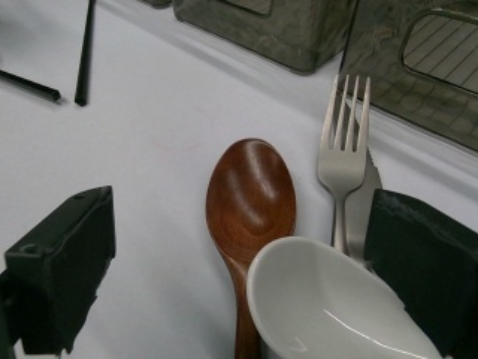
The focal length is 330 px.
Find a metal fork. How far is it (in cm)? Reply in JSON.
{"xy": [342, 148], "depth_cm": 17.5}
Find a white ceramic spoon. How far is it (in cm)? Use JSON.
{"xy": [327, 310], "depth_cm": 11.1}
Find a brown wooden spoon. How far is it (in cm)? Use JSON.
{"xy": [250, 198], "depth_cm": 14.6}
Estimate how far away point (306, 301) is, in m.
0.11
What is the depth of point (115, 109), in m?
0.22
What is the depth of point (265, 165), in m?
0.15
